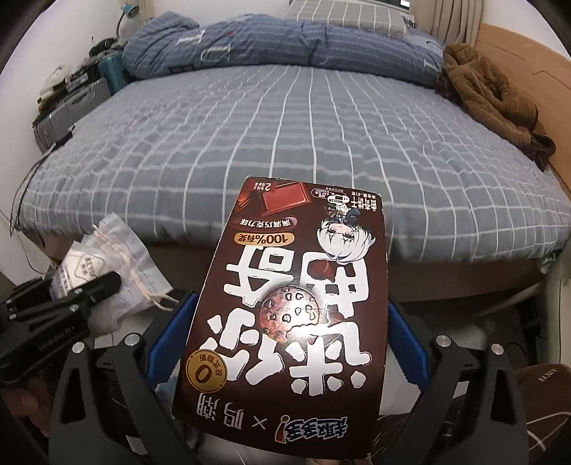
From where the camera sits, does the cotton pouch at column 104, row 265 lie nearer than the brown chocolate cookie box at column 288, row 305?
No.
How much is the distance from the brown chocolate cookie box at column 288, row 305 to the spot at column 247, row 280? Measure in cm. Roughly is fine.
Roughly 2 cm.
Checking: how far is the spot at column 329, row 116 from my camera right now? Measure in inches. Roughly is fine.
Roughly 14 in.
